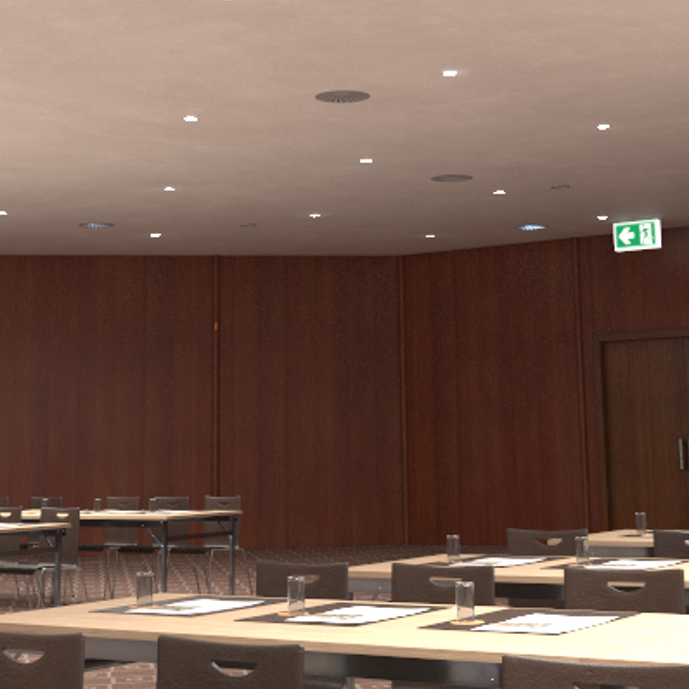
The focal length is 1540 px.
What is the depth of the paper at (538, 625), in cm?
449.7
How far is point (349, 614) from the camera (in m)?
4.848
